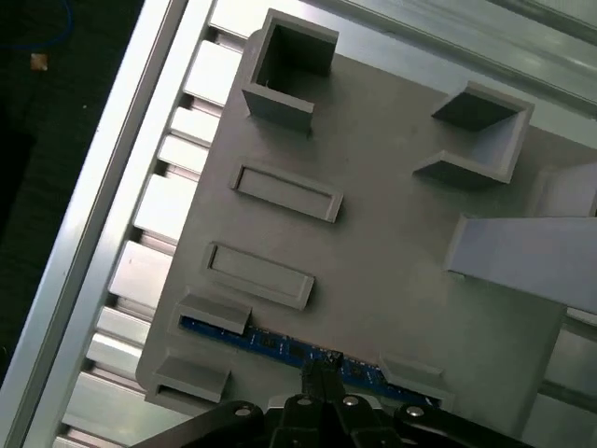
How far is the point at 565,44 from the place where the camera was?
20.9 centimetres

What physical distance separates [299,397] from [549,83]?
21.9cm

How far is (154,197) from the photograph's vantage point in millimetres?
206

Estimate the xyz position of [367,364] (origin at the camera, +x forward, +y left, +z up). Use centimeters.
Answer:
(19.9, -3.8, -7.3)

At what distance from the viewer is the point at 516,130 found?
0.540ft

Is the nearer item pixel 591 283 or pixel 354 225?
pixel 591 283

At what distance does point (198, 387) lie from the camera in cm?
17.9

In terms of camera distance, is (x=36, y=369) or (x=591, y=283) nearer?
(x=591, y=283)

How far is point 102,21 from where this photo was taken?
1.031 metres

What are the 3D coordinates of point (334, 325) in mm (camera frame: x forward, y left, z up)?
(203, -20, -53)

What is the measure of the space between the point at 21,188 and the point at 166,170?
108.4 centimetres

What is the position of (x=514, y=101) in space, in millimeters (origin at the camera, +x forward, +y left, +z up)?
(163, -97, 57)

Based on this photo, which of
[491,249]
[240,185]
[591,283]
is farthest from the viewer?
[240,185]

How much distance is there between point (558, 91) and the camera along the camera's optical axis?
21.0cm

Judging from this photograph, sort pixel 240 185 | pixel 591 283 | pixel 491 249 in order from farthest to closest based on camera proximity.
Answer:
pixel 240 185, pixel 491 249, pixel 591 283

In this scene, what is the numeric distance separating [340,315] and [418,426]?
10.1 cm

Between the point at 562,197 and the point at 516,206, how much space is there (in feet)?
0.078

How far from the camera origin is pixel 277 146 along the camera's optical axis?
0.200 meters

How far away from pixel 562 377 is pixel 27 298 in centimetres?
123.8

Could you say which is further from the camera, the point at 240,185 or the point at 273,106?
the point at 240,185

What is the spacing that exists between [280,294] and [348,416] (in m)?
0.091

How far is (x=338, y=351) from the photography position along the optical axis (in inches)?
7.92

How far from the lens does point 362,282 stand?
0.203m
